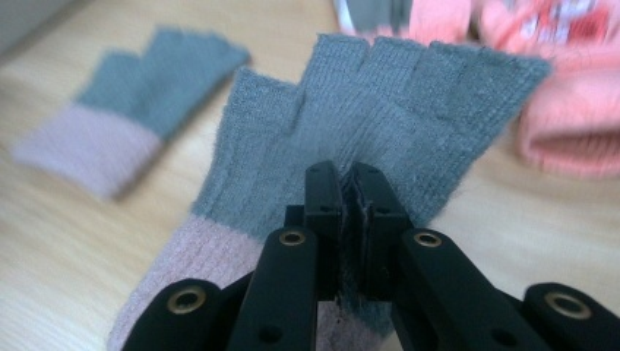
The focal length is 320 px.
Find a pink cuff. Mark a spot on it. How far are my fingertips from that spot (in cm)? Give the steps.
Where the fingertips would meet: at (334, 193), depth ≈ 11.2 cm
Pink cuff: at (569, 127), depth ≈ 16.9 cm
Forward = object depth − fingertip depth = 16.9 − 11.2 = 5.7 cm
Right of the fingertips ≈ 13.1 cm
Down from the fingertips ≈ -3.2 cm
Distance = √(forward² + right² + down²) = √(5.7² + 13.1² + (-3.2)²) = 14.6 cm
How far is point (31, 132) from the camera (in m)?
0.23
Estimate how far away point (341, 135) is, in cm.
12.2
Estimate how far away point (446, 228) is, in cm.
18.8
